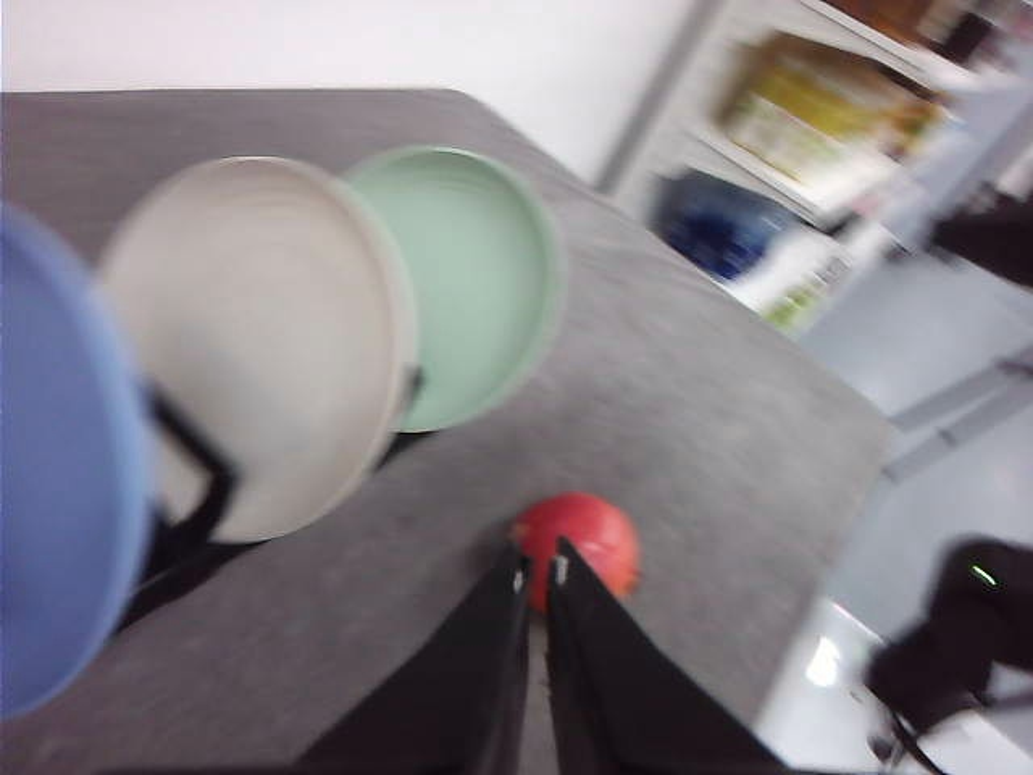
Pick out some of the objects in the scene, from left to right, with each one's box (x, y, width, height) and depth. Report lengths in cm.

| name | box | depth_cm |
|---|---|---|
| blue plate | [0, 205, 152, 512] | 28.5 |
| beige plate | [102, 158, 314, 384] | 42.4 |
| green plate | [347, 147, 218, 284] | 52.9 |
| red apple | [512, 492, 127, 120] | 45.9 |

